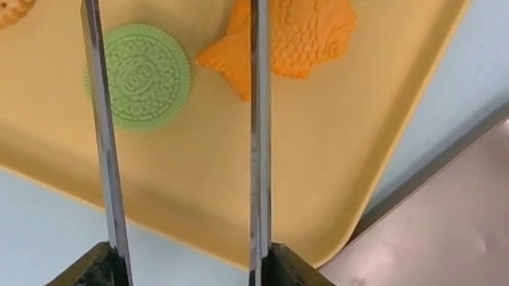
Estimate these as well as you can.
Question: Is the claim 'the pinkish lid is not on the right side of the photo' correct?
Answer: no

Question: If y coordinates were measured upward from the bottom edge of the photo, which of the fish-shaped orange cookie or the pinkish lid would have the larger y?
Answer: the fish-shaped orange cookie

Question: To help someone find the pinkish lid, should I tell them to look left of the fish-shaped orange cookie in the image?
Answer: no

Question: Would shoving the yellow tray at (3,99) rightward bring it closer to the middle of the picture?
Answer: yes

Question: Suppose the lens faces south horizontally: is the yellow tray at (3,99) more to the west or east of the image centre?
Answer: east

